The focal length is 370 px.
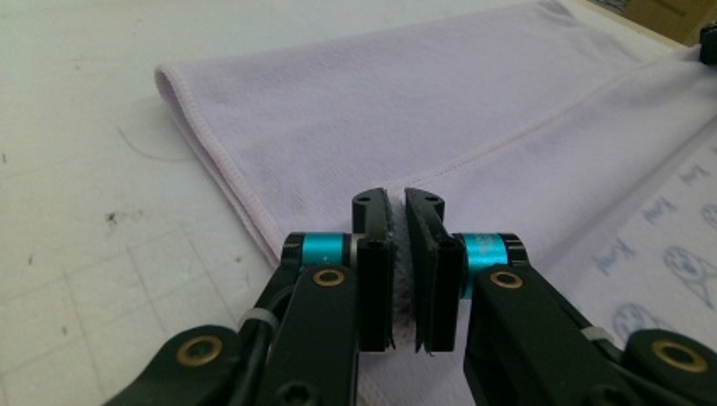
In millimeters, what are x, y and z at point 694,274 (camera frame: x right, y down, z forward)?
(157, 34, 171)

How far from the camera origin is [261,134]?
183mm

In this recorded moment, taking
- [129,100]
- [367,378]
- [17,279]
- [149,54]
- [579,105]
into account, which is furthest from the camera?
[579,105]

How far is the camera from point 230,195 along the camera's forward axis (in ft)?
0.50

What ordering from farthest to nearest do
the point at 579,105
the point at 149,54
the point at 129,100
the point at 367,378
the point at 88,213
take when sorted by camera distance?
the point at 579,105 > the point at 149,54 > the point at 129,100 > the point at 88,213 > the point at 367,378

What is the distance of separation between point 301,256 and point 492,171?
14.2cm

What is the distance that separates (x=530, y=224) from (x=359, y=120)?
10.3 cm

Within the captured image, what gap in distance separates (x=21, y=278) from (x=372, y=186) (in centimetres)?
13.4

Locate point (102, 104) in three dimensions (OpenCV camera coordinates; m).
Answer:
(-0.127, -0.049, 0.181)

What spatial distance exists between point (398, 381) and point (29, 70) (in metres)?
0.23

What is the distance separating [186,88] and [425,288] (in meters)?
0.16

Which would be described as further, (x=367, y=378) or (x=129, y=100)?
(x=129, y=100)

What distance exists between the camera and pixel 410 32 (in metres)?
0.28

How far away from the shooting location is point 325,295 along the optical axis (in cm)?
6.7

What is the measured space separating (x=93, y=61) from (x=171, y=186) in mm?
109

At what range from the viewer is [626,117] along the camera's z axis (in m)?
0.26

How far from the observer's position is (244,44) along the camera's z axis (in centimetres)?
23.8

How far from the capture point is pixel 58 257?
0.13m

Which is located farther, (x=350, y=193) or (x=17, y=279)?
(x=350, y=193)

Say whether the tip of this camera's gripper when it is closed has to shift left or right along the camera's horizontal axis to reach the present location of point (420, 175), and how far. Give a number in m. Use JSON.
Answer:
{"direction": "right", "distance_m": 0.021}

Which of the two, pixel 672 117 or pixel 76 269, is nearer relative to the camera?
pixel 76 269

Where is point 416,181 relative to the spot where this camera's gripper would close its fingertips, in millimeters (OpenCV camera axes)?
(19, -18, 66)

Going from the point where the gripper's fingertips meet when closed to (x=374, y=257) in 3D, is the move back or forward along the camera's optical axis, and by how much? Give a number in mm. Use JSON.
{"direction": "back", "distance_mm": 32}

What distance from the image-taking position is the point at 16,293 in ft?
0.39

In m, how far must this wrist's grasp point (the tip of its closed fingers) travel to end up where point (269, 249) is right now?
0.05

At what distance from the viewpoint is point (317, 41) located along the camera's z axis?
250 millimetres

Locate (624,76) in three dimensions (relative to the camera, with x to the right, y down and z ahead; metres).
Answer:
(0.219, -0.104, 0.300)
